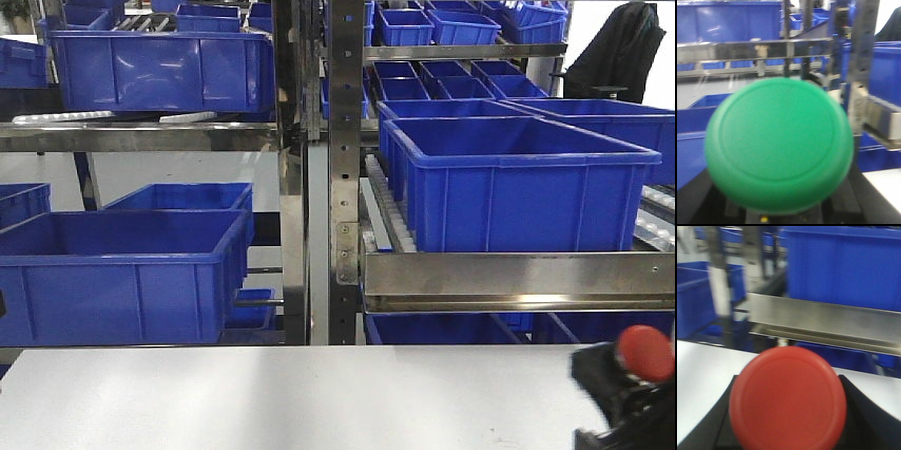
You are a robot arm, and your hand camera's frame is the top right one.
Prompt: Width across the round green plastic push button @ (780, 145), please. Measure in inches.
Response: Around 1.8 inches

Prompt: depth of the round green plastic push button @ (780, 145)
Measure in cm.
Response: Around 7.1 centimeters

